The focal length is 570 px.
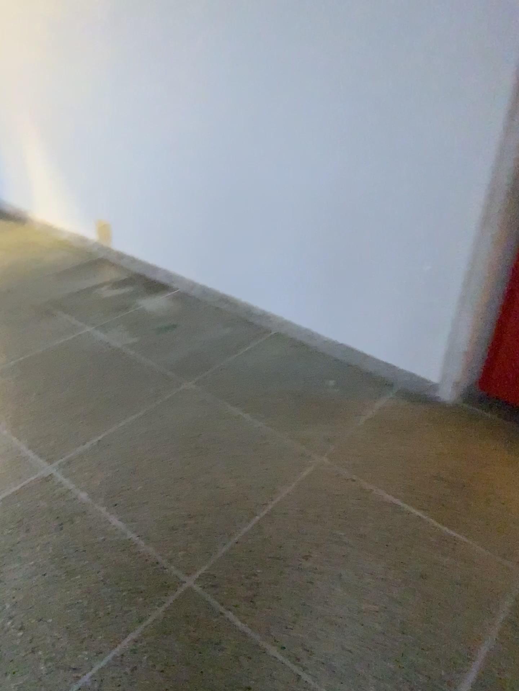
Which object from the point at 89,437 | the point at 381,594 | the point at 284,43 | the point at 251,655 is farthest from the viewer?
the point at 284,43

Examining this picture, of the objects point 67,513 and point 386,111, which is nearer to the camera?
point 67,513

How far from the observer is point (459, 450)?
217 cm

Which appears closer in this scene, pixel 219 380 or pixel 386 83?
pixel 386 83

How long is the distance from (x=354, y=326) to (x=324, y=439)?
0.63 metres

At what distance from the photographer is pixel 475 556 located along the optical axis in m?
1.75

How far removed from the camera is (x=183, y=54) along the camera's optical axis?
262 centimetres

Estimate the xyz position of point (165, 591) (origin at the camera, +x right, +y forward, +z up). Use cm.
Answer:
(-26, 161, -71)

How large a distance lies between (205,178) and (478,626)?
2.19 meters

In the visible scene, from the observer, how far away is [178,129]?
281 cm

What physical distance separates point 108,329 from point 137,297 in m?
0.37

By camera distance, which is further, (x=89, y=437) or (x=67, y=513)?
(x=89, y=437)

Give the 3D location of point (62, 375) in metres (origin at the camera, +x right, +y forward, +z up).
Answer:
(-0.85, 2.47, -0.16)

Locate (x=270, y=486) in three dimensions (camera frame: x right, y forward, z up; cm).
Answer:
(4, 197, -51)

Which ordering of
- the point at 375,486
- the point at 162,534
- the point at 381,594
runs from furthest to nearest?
the point at 375,486 > the point at 162,534 > the point at 381,594

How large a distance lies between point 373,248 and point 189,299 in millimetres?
1148

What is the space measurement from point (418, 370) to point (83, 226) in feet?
7.57

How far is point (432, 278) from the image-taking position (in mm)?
2256

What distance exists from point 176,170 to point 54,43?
1067mm

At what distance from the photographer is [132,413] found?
228cm

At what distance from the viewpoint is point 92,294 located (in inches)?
124

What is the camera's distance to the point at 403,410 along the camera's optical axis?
2371 mm

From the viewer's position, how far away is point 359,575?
1.68m
